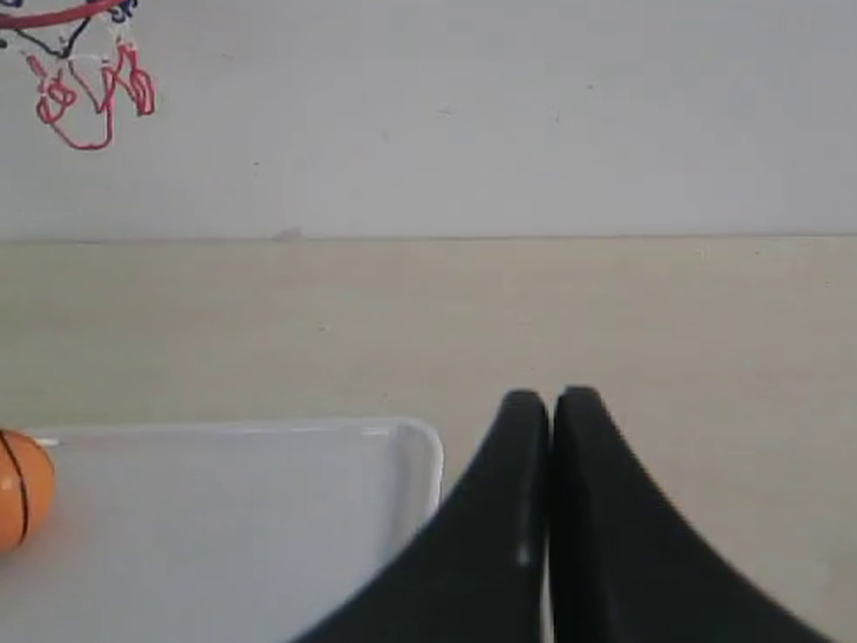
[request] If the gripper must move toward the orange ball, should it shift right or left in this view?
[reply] left
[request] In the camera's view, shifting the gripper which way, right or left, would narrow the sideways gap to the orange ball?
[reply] left
